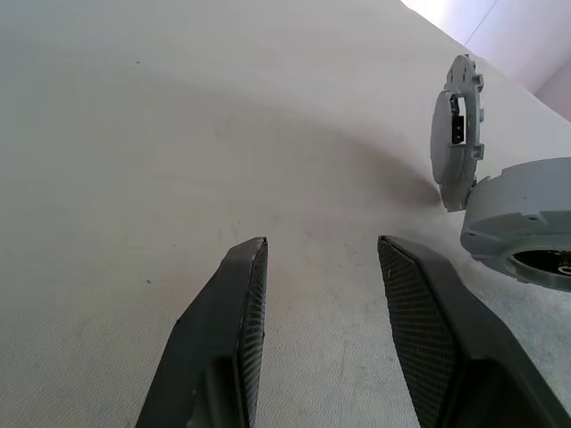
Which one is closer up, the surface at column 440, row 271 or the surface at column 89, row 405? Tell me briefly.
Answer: Going with the surface at column 440, row 271.
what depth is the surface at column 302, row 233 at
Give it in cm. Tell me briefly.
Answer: Somewhere near 18.8 cm.
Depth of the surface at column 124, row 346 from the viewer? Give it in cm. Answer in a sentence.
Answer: The camera is 12.1 cm from the surface at column 124, row 346.
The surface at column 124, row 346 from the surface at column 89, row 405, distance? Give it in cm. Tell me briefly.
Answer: Roughly 2.0 cm in a straight line.
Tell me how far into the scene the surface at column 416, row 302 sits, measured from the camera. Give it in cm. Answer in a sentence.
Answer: Its depth is about 7.4 cm.
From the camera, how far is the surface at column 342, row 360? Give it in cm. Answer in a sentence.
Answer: The depth is 14.7 cm.
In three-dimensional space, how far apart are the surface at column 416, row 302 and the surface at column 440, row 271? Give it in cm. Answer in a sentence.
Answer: They're about 0.8 cm apart.
